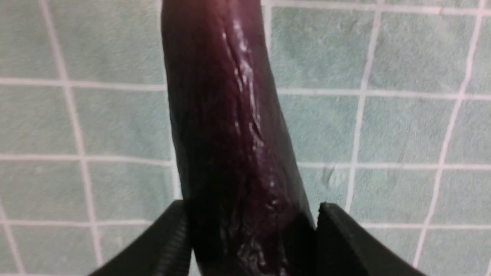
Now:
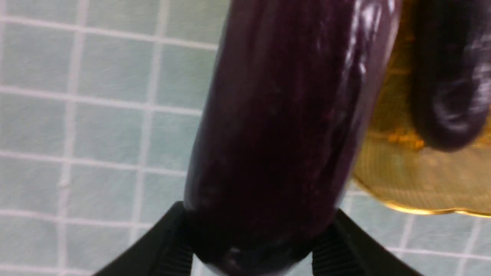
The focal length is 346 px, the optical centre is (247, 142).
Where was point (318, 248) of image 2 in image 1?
on the gripper
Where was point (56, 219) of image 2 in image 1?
out of view
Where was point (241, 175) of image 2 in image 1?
moved
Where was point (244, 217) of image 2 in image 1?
moved
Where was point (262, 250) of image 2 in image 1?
moved
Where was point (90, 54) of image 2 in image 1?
out of view
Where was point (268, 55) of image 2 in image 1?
moved
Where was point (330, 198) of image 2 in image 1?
on the gripper
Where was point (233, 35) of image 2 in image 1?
moved
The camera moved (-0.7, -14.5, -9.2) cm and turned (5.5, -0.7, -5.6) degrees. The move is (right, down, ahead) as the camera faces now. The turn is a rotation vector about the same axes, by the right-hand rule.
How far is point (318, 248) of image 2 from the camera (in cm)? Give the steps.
In image 1: it moves with the camera, so can't triangulate
Depth by eye ~ 10.6 cm
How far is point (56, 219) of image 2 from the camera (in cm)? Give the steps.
In image 1: out of view, so can't triangulate
Depth by eye ~ 23.3 cm
